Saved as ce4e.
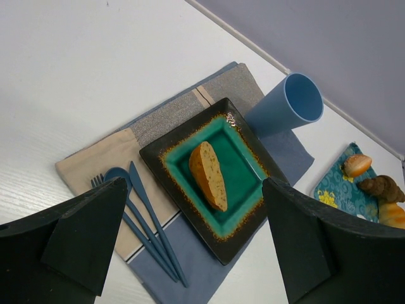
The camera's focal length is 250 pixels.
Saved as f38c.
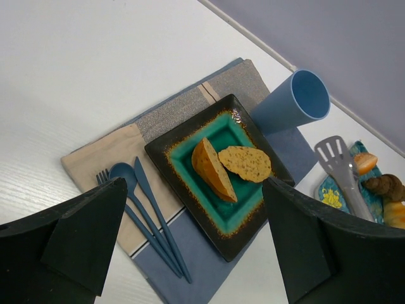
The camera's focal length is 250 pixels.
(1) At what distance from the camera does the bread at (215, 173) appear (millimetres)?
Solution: 347 millimetres
